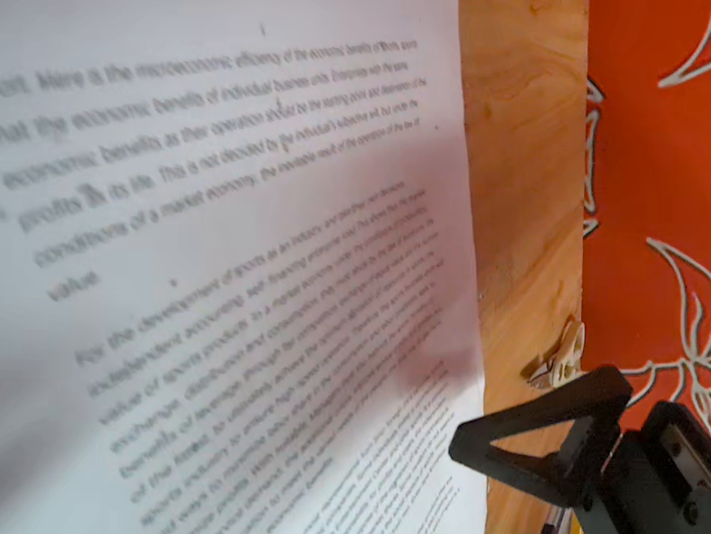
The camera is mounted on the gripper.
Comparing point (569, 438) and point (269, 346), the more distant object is point (569, 438).
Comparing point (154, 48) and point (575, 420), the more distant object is point (575, 420).
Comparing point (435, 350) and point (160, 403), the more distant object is point (435, 350).
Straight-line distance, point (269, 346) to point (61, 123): 72 millimeters.
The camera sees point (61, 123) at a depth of 119 millimeters.
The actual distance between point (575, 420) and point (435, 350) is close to 71 millimeters.
